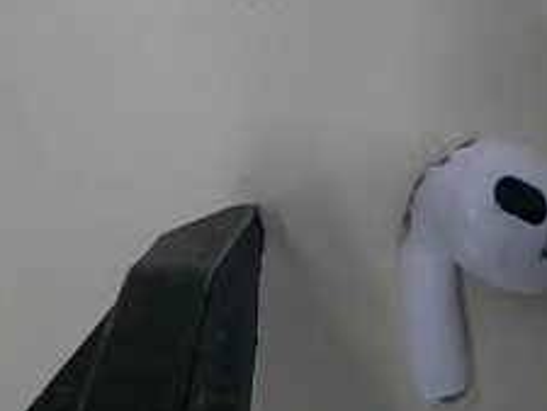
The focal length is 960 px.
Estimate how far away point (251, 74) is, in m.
0.104
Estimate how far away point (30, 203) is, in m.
0.107
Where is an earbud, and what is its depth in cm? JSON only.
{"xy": [494, 215], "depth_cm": 10.3}
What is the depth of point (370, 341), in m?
0.109
